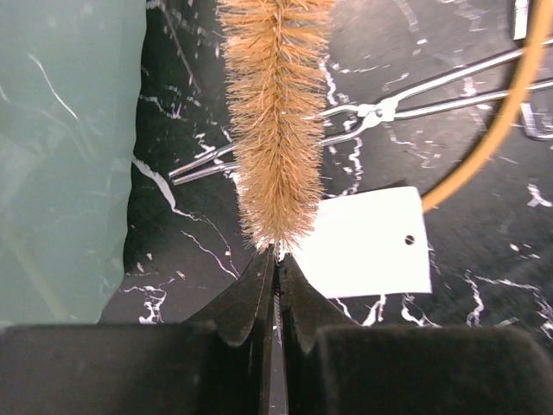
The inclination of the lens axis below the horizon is 69°.
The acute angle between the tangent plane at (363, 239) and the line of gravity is 75°.
